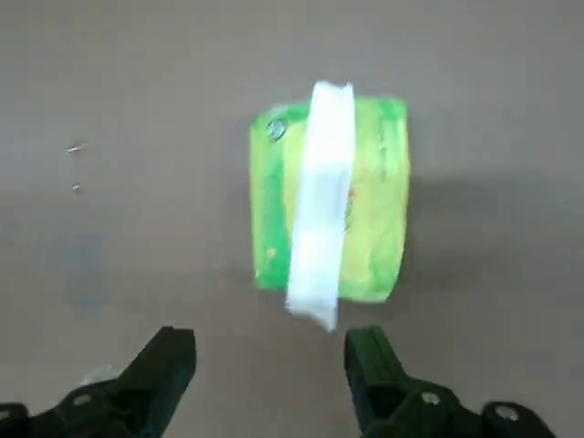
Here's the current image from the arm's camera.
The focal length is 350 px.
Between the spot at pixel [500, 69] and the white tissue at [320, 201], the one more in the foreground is the white tissue at [320, 201].
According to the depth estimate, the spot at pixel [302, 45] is 27.2 centimetres from the camera.
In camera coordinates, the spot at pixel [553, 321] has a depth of 27.1 centimetres.
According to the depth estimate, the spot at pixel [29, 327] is 35.8 centimetres from the camera.
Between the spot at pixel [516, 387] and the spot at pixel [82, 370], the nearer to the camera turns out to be the spot at pixel [516, 387].
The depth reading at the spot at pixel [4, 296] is 35.8 centimetres.
